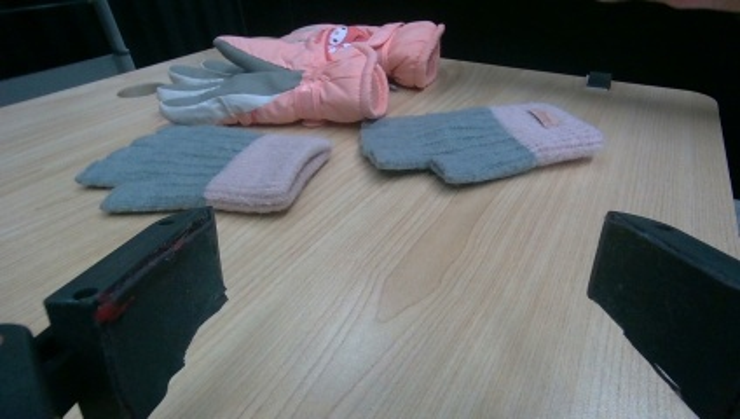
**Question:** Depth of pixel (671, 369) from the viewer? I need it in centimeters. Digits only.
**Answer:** 7.0

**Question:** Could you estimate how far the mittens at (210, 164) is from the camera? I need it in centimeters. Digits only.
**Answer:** 24.9

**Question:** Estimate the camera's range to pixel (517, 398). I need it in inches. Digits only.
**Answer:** 5.1

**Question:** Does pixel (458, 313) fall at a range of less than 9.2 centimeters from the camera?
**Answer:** no

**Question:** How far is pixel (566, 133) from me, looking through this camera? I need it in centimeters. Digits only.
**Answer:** 26.4

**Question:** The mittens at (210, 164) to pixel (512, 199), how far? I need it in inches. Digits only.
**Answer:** 7.6

